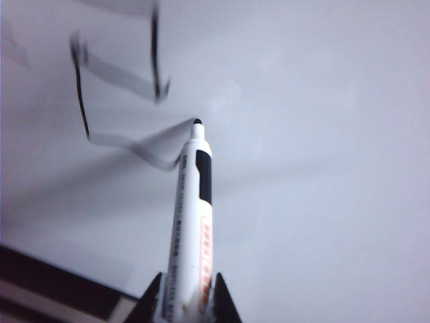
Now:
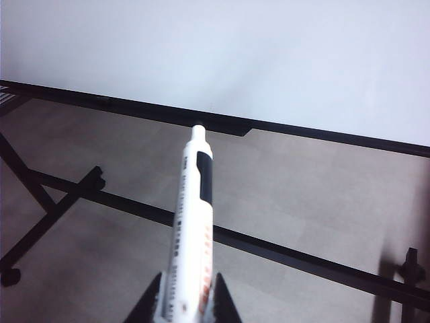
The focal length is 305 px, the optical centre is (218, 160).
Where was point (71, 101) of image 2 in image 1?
out of view
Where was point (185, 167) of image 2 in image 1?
moved
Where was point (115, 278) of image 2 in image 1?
out of view
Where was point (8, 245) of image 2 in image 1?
out of view
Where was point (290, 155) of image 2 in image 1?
hidden
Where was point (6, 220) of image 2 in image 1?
out of view
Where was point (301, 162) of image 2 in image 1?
hidden
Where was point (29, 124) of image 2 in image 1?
out of view
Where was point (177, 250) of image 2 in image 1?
on the gripper
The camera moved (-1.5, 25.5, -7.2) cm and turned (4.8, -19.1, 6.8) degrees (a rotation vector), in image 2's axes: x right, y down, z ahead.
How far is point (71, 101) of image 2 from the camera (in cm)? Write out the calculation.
In image 1: out of view, so can't triangulate
Depth by eye ≈ 59.7 cm
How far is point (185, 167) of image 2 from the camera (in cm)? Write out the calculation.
In image 1: it moved, so can't triangulate
Depth by eye ≈ 13.1 cm
